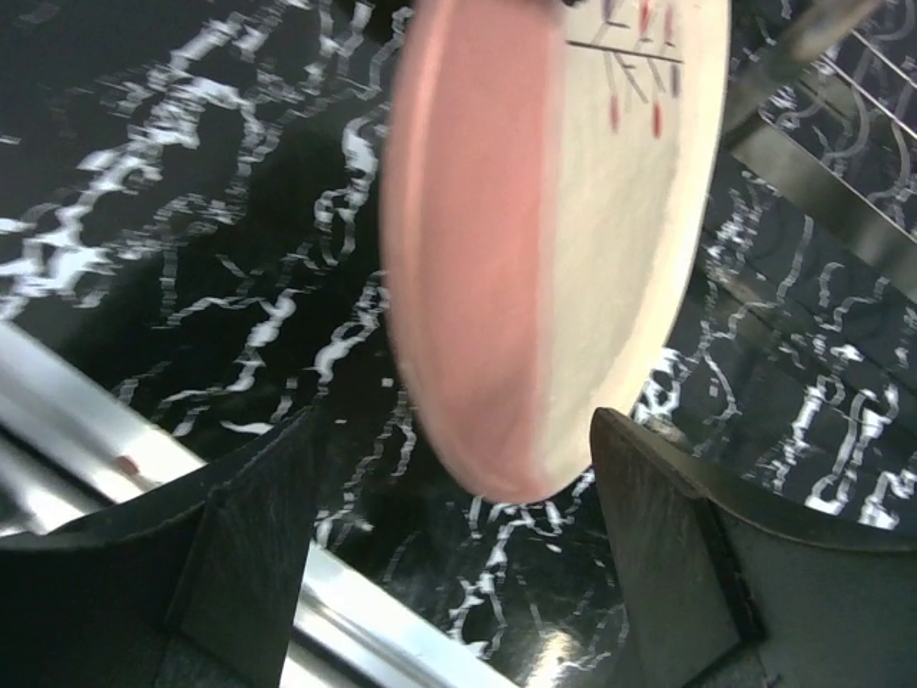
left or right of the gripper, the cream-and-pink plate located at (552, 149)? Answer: Right, no doubt.
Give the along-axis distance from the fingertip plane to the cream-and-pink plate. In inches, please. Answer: Something like 2.4 in.
